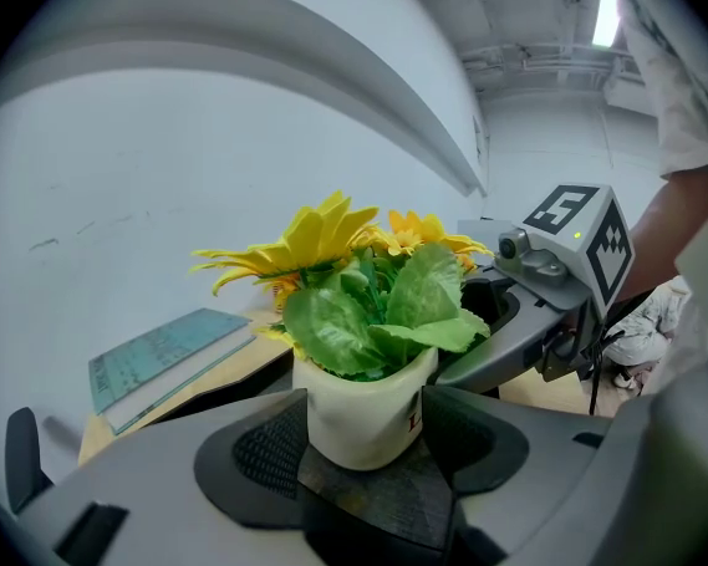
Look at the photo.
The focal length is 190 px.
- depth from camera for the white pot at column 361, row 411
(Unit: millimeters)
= 78
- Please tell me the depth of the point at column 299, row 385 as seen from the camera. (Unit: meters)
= 0.094
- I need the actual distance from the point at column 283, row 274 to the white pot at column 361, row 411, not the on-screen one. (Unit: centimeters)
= 7.9
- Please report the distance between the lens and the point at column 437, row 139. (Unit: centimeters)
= 93.2
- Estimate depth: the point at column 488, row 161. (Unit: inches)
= 81.7
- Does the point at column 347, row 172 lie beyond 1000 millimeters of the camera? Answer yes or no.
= No
